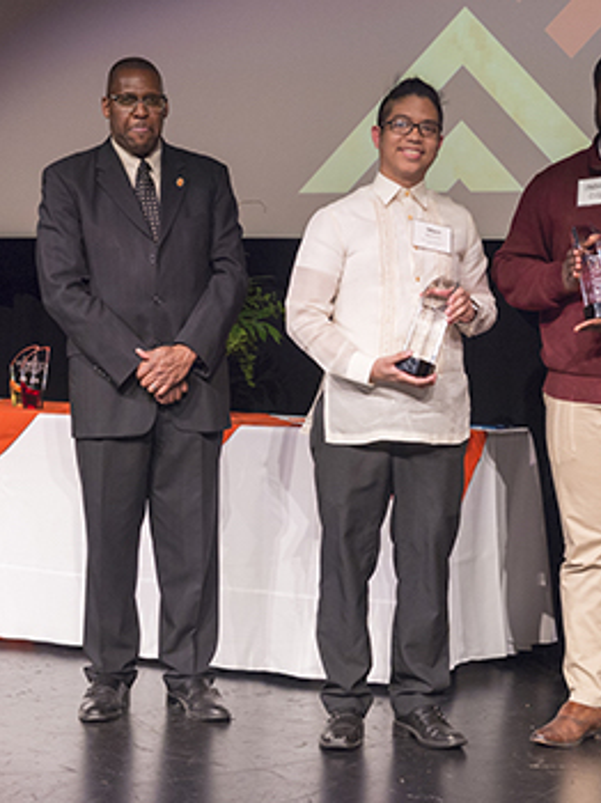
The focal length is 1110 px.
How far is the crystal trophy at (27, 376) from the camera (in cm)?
363.7
